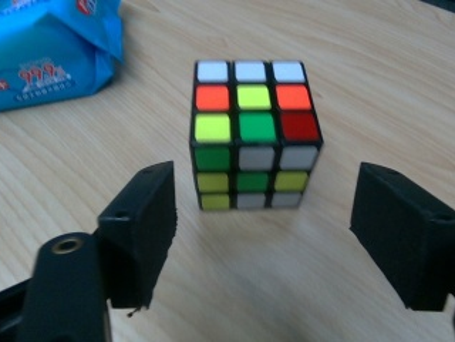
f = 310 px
Input: A tight bounding box around the colour cube at (256, 136) must grow to also include the wipe at (26, 53). Which side edge has to be pushed outward, the left or right one?
Output: Left.
Input: If columns are counted from the image's right edge, is the wipe at (26, 53)'s column number minus the colour cube at (256, 136)'s positive or negative?
Output: Positive.
Input: If someone denied that the colour cube at (256, 136) is farther from the camera than the wipe at (26, 53), would they be right or wrong?
Output: Right.
Input: If fog creeps into the image from the bottom edge, which of the colour cube at (256, 136) or the wipe at (26, 53) is swallowed first?
Output: The colour cube.
